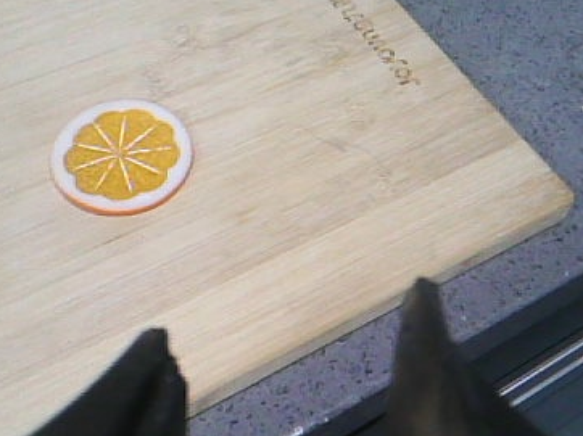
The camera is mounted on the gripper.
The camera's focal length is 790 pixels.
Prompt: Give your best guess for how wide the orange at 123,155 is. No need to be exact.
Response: 6 centimetres

